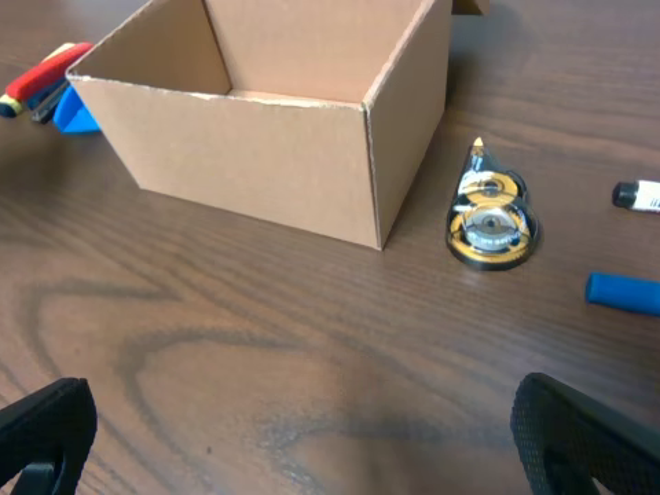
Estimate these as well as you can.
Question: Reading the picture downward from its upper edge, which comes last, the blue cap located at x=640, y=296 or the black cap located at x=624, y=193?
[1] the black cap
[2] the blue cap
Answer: [2]

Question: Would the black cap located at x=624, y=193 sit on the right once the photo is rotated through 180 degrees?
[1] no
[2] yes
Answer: [1]

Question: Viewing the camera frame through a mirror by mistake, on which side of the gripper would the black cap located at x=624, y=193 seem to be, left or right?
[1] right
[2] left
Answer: [2]

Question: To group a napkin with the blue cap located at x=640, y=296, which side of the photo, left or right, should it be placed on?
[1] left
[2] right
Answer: [2]

